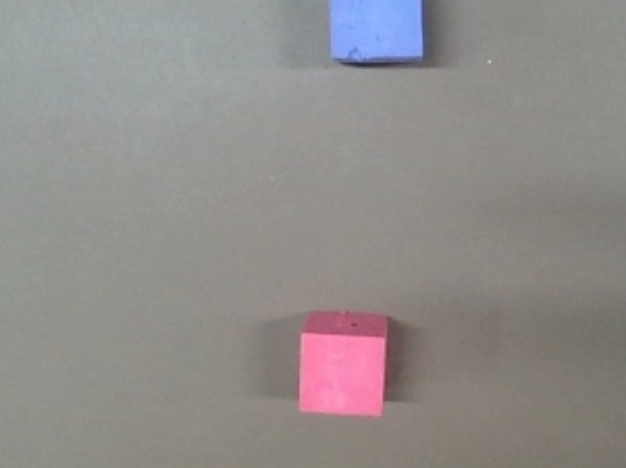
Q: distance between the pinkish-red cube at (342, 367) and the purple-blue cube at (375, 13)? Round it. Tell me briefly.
Just about 10 inches.
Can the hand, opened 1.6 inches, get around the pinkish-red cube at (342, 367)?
no
